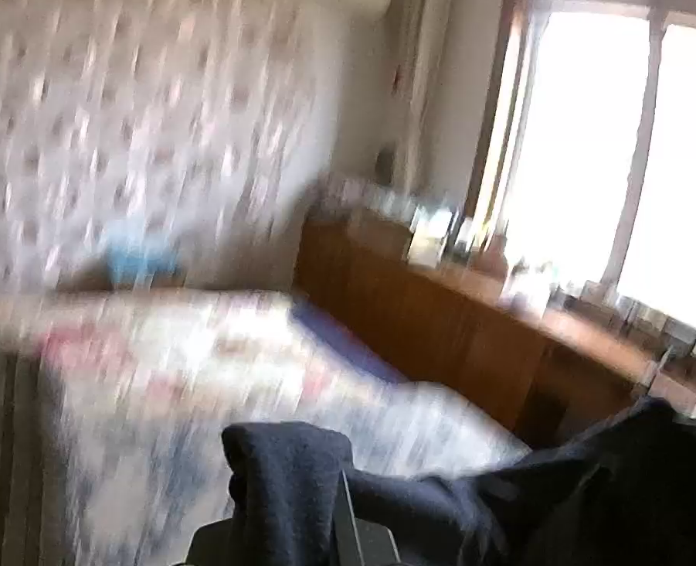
[request] Camera-to-low wooden cabinet at pixel (460, 330) range? Don't use digits.
[reply] One hundred seventy-four centimetres.
[request] Is the separation between the spot at (355, 138) and the camera under 400 centimetres? (yes/no)
[reply] Yes.
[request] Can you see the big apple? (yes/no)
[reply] No.
